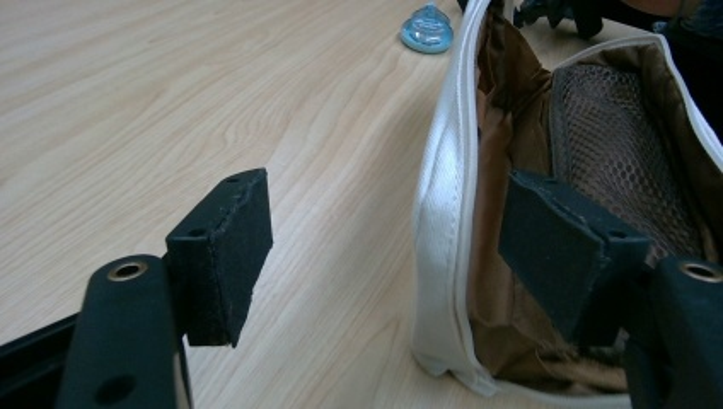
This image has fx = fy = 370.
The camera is 17.5 cm above the table.
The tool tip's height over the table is 9.5 cm.
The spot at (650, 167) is 7.3 cm above the table.
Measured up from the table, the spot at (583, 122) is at 6.7 cm.
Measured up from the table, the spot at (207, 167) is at 0.0 cm.
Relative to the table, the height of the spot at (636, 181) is 7.0 cm.
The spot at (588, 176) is 6.3 cm above the table.
